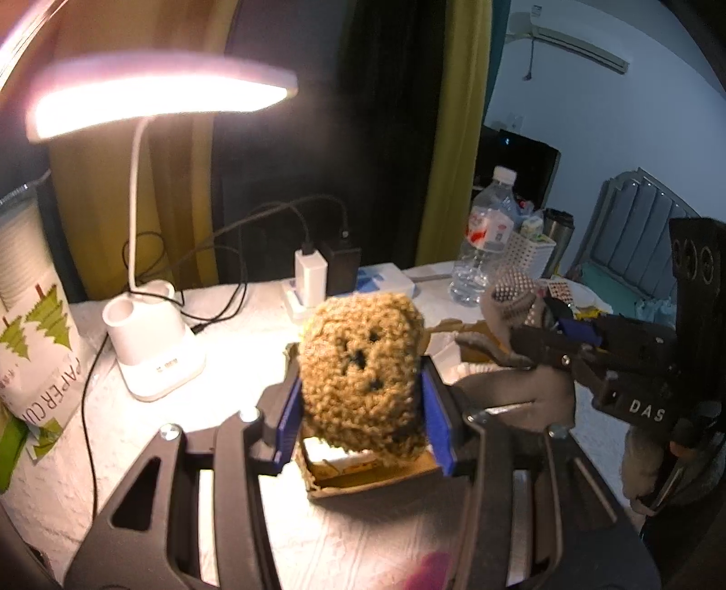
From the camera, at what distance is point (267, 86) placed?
4.66 inches

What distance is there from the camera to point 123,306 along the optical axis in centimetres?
20.8

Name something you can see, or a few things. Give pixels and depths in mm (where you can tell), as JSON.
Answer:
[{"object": "curly brown plush toy", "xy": [361, 363], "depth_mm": 99}, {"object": "lit desk lamp", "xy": [154, 91]}]

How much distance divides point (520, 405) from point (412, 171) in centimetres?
95.2

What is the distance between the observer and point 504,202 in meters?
0.338

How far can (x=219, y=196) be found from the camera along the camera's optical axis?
58.1 centimetres

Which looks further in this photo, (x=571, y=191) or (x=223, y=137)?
(x=571, y=191)

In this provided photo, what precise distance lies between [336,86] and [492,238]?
0.619m

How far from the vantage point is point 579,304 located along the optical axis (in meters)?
0.425

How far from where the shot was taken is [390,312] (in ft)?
0.371

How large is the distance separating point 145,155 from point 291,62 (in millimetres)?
469

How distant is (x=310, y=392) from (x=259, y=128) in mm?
668

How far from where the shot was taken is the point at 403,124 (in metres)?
0.821

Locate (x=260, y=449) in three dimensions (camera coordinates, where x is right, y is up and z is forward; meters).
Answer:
(-0.028, -0.045, 0.067)

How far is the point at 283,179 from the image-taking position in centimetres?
68.0

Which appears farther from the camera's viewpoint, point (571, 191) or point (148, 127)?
point (571, 191)

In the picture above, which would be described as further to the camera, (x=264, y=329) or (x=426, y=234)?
(x=426, y=234)

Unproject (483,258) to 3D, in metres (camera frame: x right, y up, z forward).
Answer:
(0.182, 0.051, 0.379)
